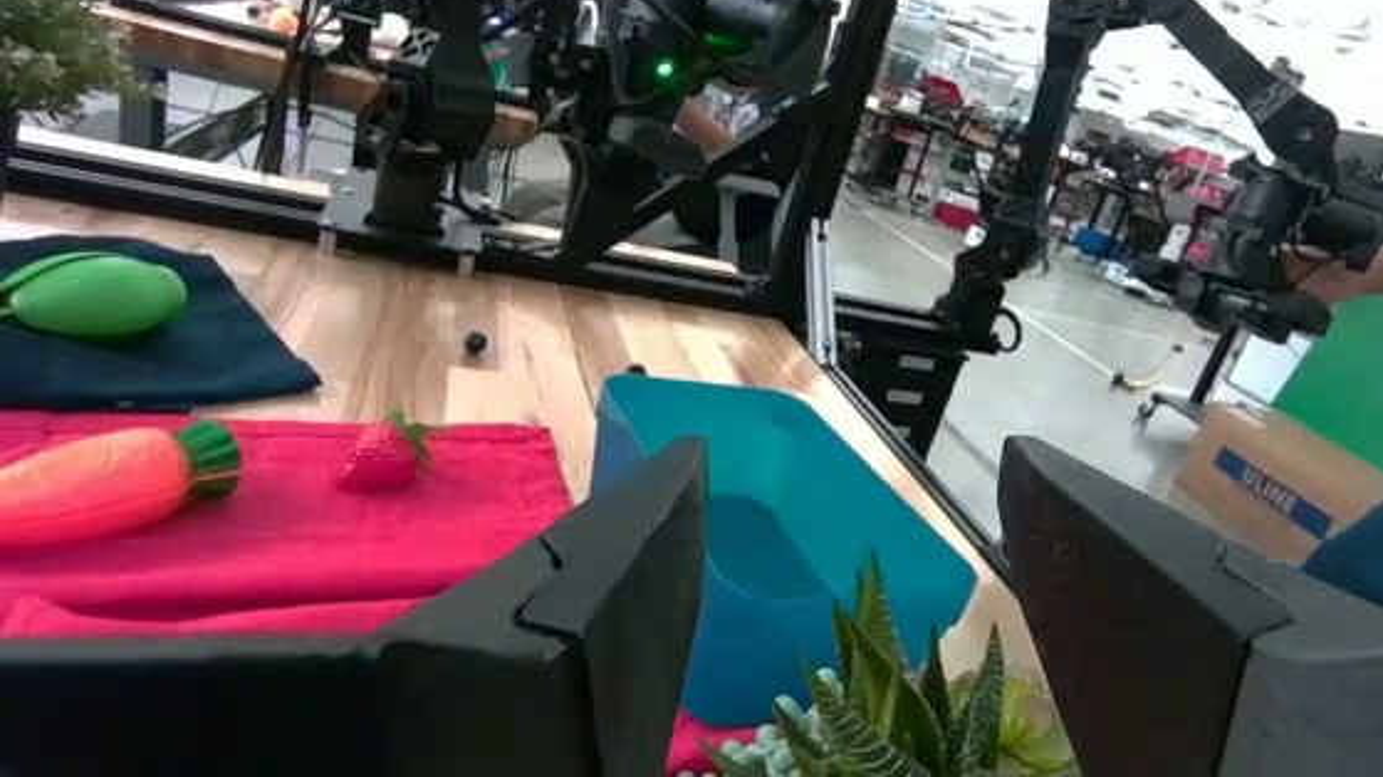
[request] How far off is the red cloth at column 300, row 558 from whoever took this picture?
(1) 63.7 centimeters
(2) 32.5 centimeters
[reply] (2) 32.5 centimeters
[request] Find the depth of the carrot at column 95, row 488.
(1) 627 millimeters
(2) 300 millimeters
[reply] (2) 300 millimeters
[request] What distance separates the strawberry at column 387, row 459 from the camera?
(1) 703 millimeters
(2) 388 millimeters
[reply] (2) 388 millimeters
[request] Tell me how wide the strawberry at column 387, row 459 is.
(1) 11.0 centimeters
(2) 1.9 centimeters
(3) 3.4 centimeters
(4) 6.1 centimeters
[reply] (3) 3.4 centimeters
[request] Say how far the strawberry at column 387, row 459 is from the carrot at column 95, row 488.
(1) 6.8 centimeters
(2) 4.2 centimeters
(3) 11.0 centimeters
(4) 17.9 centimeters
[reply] (3) 11.0 centimeters
